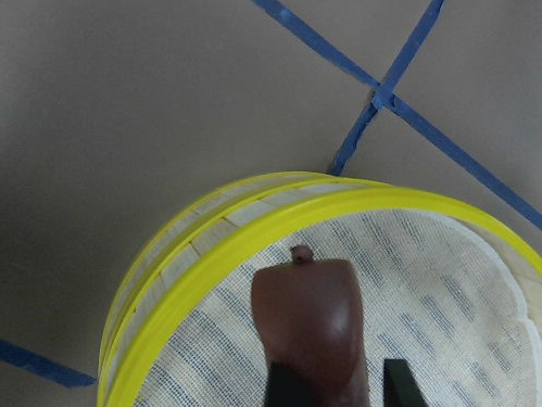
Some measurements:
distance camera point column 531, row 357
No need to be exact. About 25 cm.
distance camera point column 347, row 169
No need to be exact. About 32 cm.
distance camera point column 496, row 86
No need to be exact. About 34 cm.
